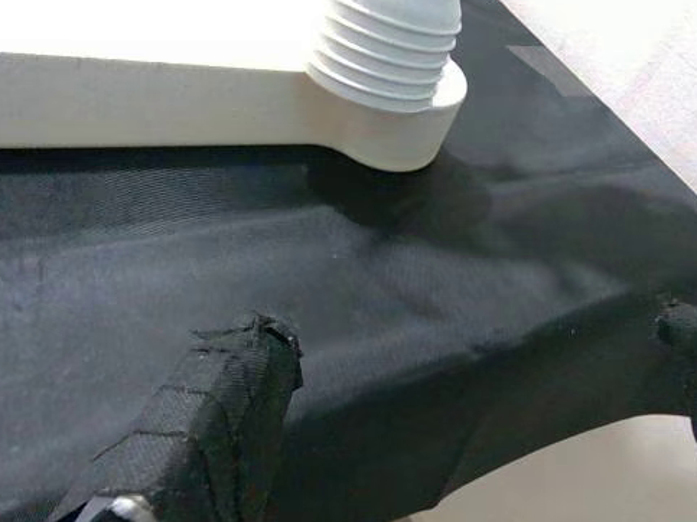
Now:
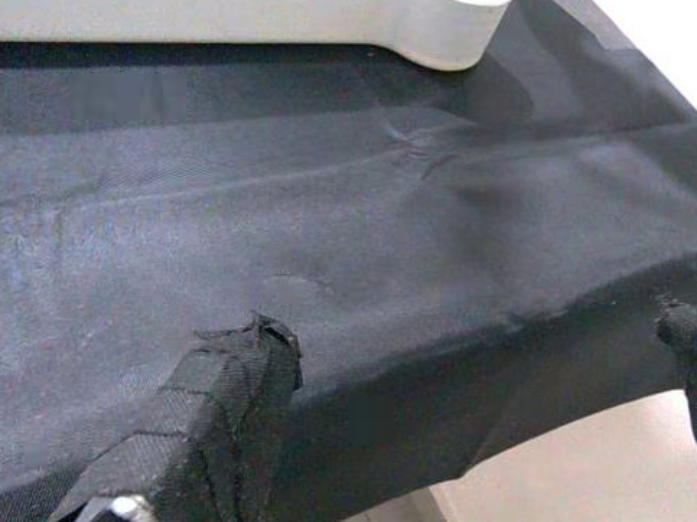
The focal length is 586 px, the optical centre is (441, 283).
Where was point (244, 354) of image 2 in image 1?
on the gripper
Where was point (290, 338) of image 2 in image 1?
on the gripper
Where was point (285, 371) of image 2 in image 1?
on the gripper
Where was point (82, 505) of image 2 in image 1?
on the gripper
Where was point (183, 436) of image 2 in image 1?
on the gripper
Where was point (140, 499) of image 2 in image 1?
on the gripper
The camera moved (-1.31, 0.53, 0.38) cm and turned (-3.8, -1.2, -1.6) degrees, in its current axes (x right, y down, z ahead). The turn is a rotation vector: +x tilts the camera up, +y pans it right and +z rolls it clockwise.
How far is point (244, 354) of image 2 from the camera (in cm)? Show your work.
Same point in image 1: it moves with the camera, so can't triangulate
Estimated depth: about 8.4 cm
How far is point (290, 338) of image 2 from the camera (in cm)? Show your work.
Same point in image 1: it moves with the camera, so can't triangulate
Estimated depth: about 10.0 cm
